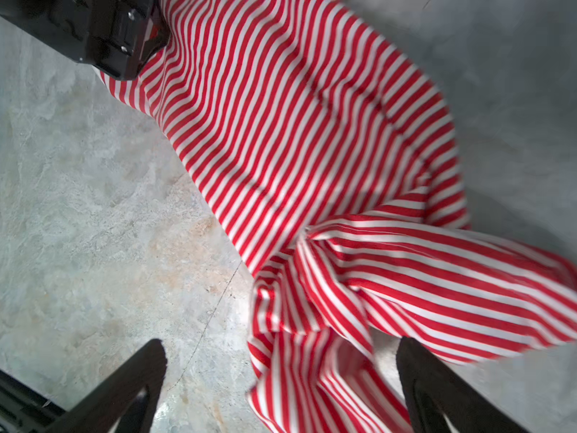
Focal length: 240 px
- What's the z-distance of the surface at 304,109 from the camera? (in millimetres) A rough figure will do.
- Close to 193 mm.
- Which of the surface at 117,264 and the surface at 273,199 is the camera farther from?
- The surface at 117,264, by depth.
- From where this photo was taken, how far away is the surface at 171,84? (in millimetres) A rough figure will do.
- 233 mm, roughly.
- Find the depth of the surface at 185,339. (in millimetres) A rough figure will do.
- I'd say 256 mm.
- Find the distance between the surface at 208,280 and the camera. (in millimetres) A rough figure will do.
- About 243 mm from the camera.
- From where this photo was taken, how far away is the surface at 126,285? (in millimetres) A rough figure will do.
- I'd estimate 277 mm.
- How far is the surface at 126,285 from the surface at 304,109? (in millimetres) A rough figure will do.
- Looks like 267 mm.
